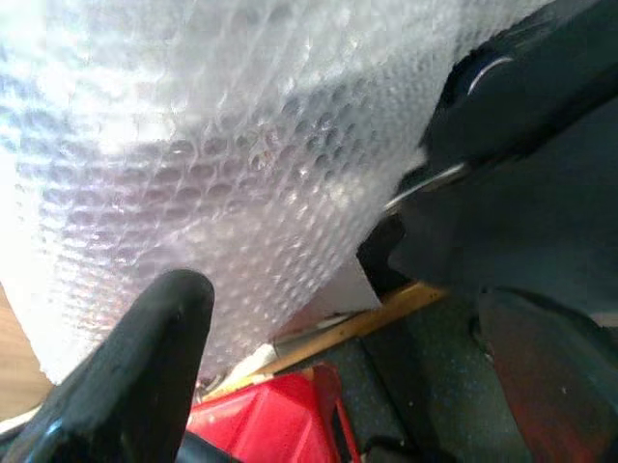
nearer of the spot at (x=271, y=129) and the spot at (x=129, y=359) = spot at (x=129, y=359)
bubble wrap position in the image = (x=223, y=164)
